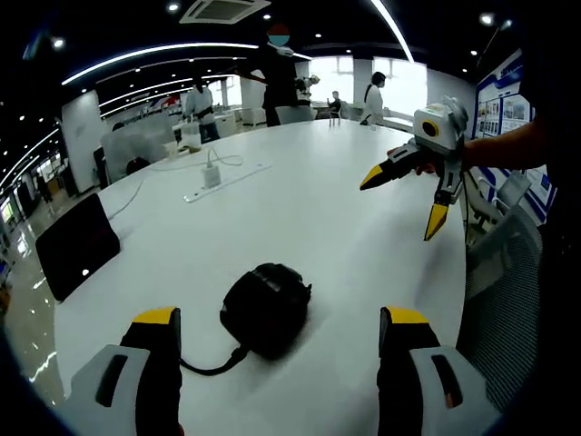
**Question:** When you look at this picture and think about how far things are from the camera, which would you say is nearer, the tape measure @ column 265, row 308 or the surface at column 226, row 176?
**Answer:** the tape measure @ column 265, row 308

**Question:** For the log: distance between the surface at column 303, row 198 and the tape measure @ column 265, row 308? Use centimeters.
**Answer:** 31.7 centimeters

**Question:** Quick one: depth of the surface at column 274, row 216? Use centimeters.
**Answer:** 37.5 centimeters

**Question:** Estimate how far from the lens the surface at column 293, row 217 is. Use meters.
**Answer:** 0.371 meters

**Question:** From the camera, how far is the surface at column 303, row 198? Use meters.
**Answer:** 0.427 meters

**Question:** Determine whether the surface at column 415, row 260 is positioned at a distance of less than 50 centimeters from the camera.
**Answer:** yes

